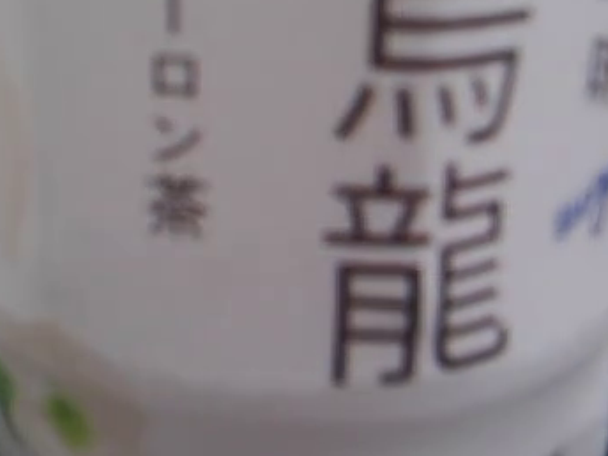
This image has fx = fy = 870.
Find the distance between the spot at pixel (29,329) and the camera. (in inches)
approx. 2.5 inches
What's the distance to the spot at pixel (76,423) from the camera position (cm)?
approx. 6.5 centimeters
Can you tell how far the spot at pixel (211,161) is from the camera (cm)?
approx. 5.3 centimeters
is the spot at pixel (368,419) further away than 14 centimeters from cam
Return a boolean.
false
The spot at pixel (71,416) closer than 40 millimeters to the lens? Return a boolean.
false
